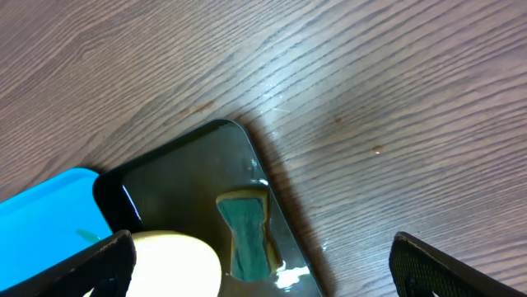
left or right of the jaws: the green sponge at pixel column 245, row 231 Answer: left
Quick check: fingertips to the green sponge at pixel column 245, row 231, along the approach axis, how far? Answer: 139 mm
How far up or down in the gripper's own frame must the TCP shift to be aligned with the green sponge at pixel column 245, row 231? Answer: down: 118 mm
